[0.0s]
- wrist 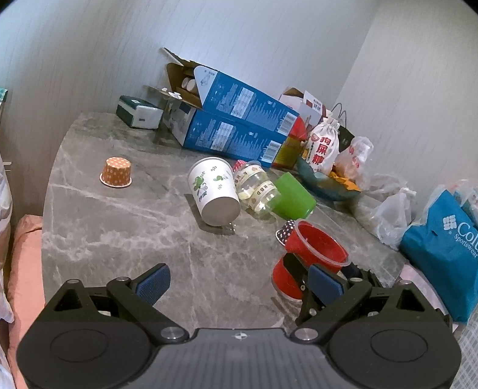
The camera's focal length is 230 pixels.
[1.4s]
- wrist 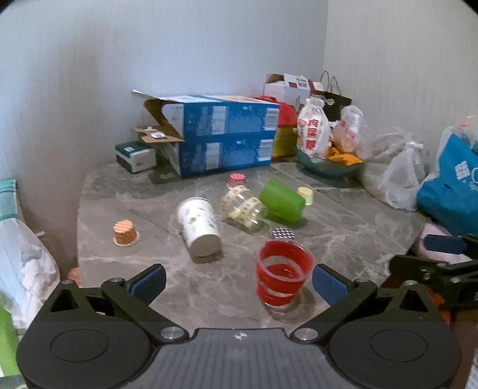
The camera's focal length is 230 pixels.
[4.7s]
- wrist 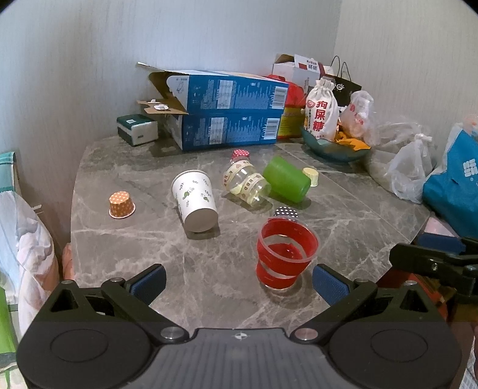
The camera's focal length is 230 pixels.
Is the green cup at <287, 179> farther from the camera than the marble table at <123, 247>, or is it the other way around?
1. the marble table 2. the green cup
2
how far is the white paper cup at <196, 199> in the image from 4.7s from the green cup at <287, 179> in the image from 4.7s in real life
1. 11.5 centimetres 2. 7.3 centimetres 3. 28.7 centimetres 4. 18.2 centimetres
4
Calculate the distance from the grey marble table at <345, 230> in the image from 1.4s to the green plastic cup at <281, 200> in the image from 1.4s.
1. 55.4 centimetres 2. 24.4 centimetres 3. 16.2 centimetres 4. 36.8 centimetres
3
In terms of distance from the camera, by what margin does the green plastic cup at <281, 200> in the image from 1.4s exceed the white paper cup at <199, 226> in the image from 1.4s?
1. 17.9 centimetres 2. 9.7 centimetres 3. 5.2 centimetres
2
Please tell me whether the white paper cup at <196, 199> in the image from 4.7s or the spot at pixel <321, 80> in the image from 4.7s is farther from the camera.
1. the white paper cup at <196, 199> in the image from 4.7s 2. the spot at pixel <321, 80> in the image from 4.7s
2
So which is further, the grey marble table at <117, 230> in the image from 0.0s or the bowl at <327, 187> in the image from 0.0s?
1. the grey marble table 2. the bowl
2
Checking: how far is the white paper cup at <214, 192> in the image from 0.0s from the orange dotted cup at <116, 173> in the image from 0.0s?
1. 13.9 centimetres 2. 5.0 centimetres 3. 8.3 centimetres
1
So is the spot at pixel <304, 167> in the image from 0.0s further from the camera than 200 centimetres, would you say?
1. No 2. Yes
1
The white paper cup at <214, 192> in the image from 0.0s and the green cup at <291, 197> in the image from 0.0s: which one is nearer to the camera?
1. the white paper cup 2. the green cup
1
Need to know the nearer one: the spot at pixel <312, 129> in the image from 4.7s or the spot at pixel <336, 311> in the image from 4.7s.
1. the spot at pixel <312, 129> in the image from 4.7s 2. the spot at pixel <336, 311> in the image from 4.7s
2
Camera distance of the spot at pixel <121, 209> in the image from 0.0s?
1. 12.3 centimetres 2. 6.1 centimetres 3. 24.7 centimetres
3
